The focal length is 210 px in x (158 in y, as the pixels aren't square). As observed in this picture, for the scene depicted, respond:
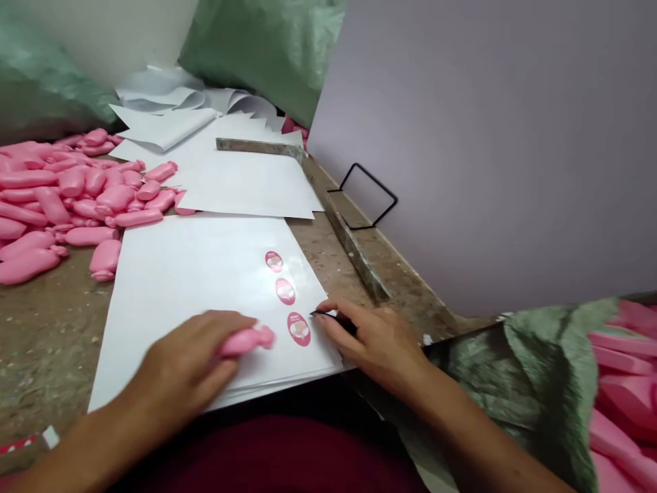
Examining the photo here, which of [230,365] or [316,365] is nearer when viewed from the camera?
[230,365]

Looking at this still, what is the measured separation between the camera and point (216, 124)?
541 mm

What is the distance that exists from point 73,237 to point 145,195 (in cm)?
14.6

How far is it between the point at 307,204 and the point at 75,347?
1.479 feet

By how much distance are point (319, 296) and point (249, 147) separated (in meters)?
0.51

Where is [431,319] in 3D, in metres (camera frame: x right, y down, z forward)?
(0.132, 0.133, 0.352)

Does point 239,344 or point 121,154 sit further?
point 121,154

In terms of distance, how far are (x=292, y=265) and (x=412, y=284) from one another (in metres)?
0.19

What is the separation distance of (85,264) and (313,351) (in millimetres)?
363

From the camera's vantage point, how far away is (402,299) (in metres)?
0.36

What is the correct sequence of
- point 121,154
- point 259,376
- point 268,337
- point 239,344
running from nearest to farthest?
point 239,344 < point 268,337 < point 259,376 < point 121,154

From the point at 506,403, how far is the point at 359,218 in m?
0.36

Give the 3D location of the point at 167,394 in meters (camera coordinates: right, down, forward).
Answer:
(-0.108, 0.136, 0.121)

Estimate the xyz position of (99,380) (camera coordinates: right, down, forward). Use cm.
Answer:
(-22.6, 18.3, 15.7)

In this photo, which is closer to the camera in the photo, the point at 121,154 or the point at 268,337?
the point at 268,337

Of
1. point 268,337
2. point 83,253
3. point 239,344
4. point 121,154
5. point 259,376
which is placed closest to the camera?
point 239,344

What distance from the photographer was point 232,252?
0.30 m

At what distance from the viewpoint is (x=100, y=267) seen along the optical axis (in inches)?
8.72

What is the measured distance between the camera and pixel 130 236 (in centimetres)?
26.6

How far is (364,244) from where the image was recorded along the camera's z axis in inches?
16.36

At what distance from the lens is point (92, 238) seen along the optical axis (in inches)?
9.47

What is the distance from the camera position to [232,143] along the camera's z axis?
0.50 metres

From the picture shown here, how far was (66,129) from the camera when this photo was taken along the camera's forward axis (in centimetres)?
33.8
